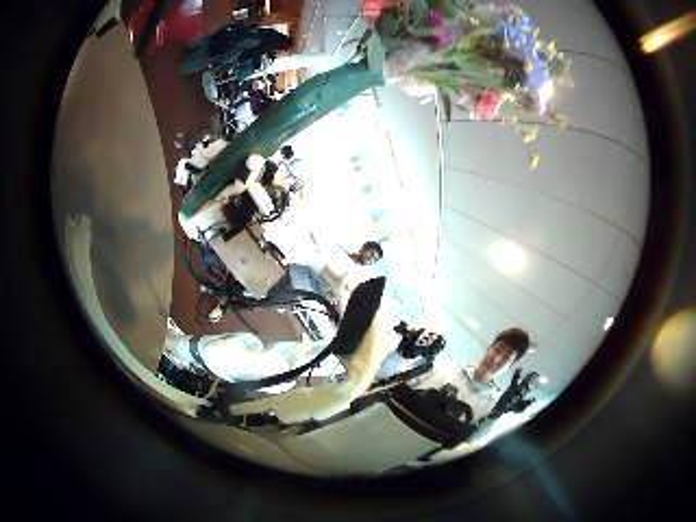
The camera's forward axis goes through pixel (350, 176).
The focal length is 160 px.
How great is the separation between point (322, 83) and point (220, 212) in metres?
0.16

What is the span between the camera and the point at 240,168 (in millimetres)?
138

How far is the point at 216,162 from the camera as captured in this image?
5.18 inches

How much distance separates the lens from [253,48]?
1634 millimetres

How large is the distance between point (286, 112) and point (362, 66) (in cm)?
8.0

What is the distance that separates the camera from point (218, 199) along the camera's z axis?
0.454 ft

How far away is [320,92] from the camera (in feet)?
0.44

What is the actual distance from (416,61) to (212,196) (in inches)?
9.07

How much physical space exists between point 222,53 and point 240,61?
0.33 metres

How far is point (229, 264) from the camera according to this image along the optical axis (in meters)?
0.11

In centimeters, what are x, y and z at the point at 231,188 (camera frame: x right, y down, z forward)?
(-11.4, 1.1, 13.6)

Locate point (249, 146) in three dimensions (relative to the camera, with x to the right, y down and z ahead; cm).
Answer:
(-9.4, -2.8, 13.7)

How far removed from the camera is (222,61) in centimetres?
147.7

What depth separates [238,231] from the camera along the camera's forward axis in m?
0.13

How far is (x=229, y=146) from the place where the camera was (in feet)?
0.45

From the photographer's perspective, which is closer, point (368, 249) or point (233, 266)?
point (233, 266)

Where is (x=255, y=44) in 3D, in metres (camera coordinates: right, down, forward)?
(-1.220, -1.701, 1.539)

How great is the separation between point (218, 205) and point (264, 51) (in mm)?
2636

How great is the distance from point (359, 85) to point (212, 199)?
184mm

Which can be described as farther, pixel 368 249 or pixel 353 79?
pixel 368 249
